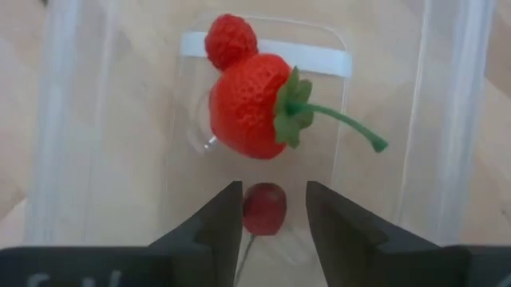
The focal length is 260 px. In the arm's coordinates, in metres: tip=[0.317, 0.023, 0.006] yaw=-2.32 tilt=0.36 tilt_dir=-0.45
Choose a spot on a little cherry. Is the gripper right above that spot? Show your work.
Little cherry: pixel (264, 209)
Spot straight below the gripper: (279, 183)
Offset right in the picture ~ -0.007 m
Offset up in the picture ~ -0.010 m
Picture right, in the arm's axes = (cos(yaw), sin(yaw)) = (cos(-2.32), sin(-2.32)) = (-0.681, -0.732)
Picture up, in the arm's axes = (-sin(yaw), cos(yaw)) = (0.732, -0.681)
Move = offset right * picture right + offset up * picture up = -0.007 * (-0.681, -0.732) + (-0.010) * (0.732, -0.681) = (-0.003, 0.012) m
New position = tip + move = (0.317, 0.023) + (-0.003, 0.012) = (0.314, 0.035) m
Length of the move = sqrt((-0.003)**2 + 0.012**2) = 0.012 m
Lined up (within 0.02 m)? 0.012 < 0.02, so yes
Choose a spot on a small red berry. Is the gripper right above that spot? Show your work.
Small red berry: pixel (231, 40)
Spot straight below the gripper: (279, 183)
Offset right in the picture ~ -0.020 m
Offset up in the picture ~ 0.061 m
Picture right, in the arm's axes = (cos(yaw), sin(yaw)) = (cos(-2.32), sin(-2.32)) = (-0.681, -0.732)
Picture up, in the arm's axes = (-sin(yaw), cos(yaw)) = (0.732, -0.681)
Move = offset right * picture right + offset up * picture up = -0.020 * (-0.681, -0.732) + 0.061 * (0.732, -0.681) = (0.058, -0.027) m
New position = tip + move = (0.317, 0.023) + (0.058, -0.027) = (0.375, -0.004) m
Length of the move = sqrt(0.058**2 + (-0.027)**2) = 0.064 m
Lined up (within 0.02 m)? 0.064 >= 0.02, so no
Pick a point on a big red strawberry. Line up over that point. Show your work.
Big red strawberry: pixel (255, 104)
Spot straight below the gripper: (279, 183)
Offset right in the picture ~ -0.009 m
Offset up in the picture ~ 0.033 m
Picture right, in the arm's axes = (cos(yaw), sin(yaw)) = (cos(-2.32), sin(-2.32)) = (-0.681, -0.732)
Picture up, in the arm's axes = (-sin(yaw), cos(yaw)) = (0.732, -0.681)
Move = offset right * picture right + offset up * picture up = -0.009 * (-0.681, -0.732) + 0.033 * (0.732, -0.681) = (0.030, -0.016) m
New position = tip + move = (0.317, 0.023) + (0.030, -0.016) = (0.347, 0.007) m
Length of the move = sqrt(0.030**2 + (-0.016)**2) = 0.034 m
Already lined up (within 0.02 m)? 0.034 >= 0.02, so no
